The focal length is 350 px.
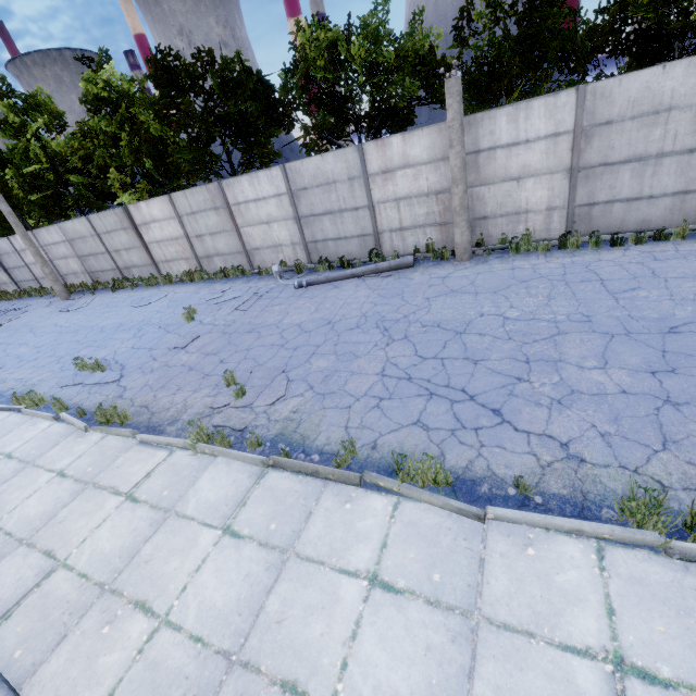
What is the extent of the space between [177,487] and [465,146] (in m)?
10.9

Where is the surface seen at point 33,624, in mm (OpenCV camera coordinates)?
(-3539, 3111, 3912)

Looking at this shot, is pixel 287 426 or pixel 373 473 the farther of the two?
pixel 287 426

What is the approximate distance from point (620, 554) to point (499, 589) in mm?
1173

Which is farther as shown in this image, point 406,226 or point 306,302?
point 406,226

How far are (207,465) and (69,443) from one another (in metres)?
3.65

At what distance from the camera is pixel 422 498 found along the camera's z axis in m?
4.09

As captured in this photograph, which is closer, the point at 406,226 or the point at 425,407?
the point at 425,407

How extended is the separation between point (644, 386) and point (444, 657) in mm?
4378

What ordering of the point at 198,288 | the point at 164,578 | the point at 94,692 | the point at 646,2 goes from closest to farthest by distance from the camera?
1. the point at 94,692
2. the point at 164,578
3. the point at 646,2
4. the point at 198,288

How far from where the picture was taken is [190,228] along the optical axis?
15.6 m

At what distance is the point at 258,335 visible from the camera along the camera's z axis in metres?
9.37

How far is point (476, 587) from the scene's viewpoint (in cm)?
325

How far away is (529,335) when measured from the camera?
654 cm

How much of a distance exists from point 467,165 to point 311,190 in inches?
209

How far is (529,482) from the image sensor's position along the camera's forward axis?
4031 mm

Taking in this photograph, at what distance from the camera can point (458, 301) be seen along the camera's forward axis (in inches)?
331

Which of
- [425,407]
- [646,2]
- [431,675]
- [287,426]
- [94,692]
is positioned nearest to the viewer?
[431,675]

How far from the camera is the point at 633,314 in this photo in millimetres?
6352

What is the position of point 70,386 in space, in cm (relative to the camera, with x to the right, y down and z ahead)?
(-740, 103, 927)

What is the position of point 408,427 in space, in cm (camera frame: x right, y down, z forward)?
(90, 120, 520)

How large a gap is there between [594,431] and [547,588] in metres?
2.17

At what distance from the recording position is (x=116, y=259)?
61.4 feet
